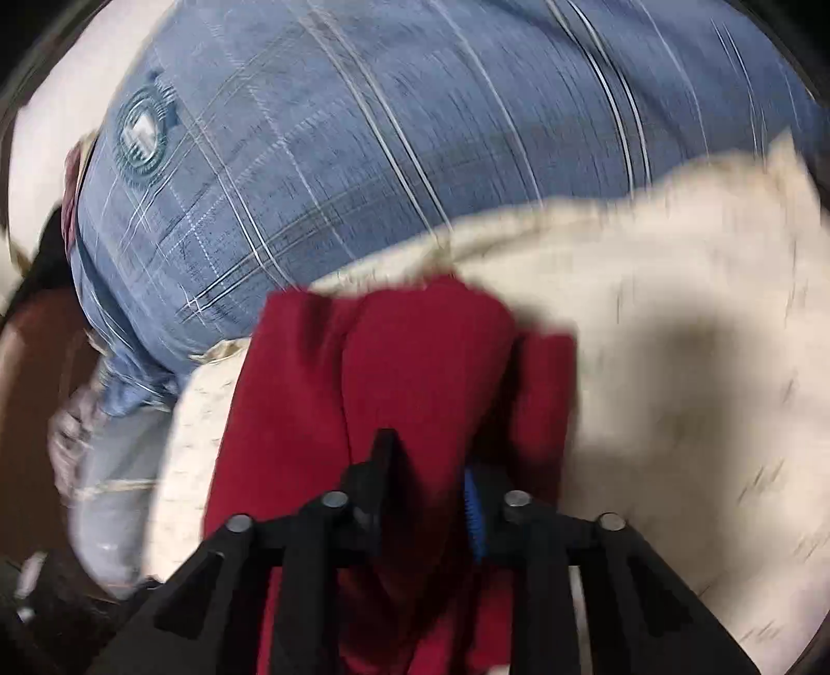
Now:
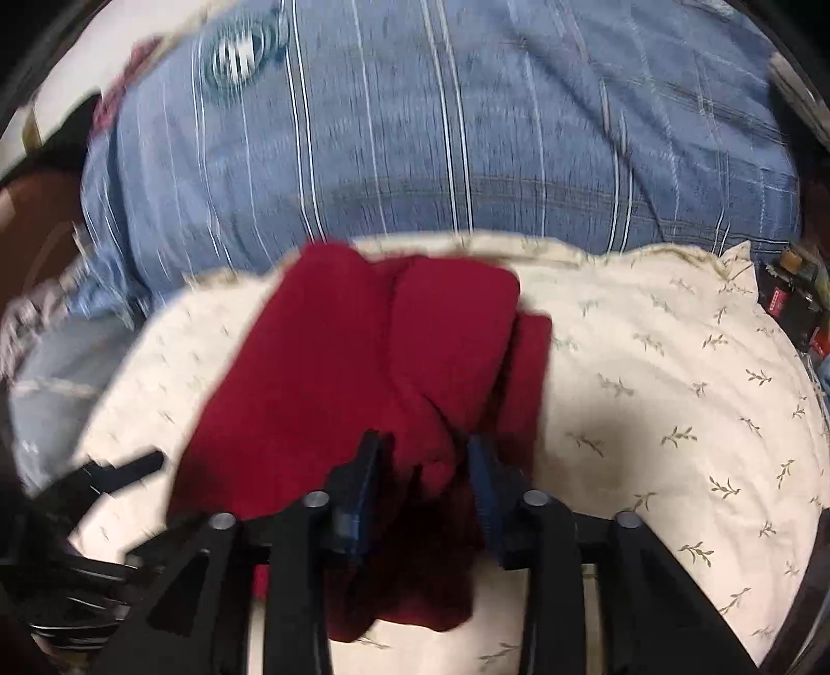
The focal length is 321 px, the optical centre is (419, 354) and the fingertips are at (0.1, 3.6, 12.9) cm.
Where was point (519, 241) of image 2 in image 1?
[510, 216]
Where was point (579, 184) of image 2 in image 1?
[561, 115]
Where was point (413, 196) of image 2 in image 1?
[365, 209]
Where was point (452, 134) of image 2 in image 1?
[377, 116]
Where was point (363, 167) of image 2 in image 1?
[299, 197]
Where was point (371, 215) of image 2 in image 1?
[331, 247]
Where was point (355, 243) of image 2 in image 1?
[316, 287]
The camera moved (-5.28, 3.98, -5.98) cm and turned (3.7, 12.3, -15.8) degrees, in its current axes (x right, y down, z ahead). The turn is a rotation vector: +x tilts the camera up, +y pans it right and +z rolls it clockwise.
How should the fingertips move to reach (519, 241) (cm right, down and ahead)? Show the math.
Same point in image 1: (510, 216)
Lens distortion: small
Corrected for the turn = (510, 216) rotated by (-3.7, -12.3, 15.8) degrees = (467, 264)
Disparity in x = 467 - 519 = -52 px
Pixels from centre = 467 - 419 = 48 px
Depth = (focal length × move right - pixels from centre × move ahead) / disparity = (321 × (-5.28) - 48 × (-5.98)) / (-52) = (-1694.88 - (-287.04)) / (-52) = -1407.84 / (-52) = 27.1 cm
Right of the camera ≈ 9.1 cm
Down from the camera ≈ -10.4 cm
From the fingertips = (right, down, depth) - fingertips = (9.1, -10.4, 27.1) - (0.1, 3.6, 12.9) = (9.0, -14.0, 14.2) cm
Between the fingers? no
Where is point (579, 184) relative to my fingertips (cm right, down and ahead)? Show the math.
Same point in image 1: (561, 115)
Lens distortion: too large to triangulate
Depth by eye ≈ 23.5 cm
Right of the camera ≈ 14.5 cm
Down from the camera ≈ -15.4 cm
From the fingertips = (right, down, depth) - fingertips = (14.5, -15.4, 23.5) - (0.1, 3.6, 12.9) = (14.4, -19.0, 10.6) cm
Between the fingers? no
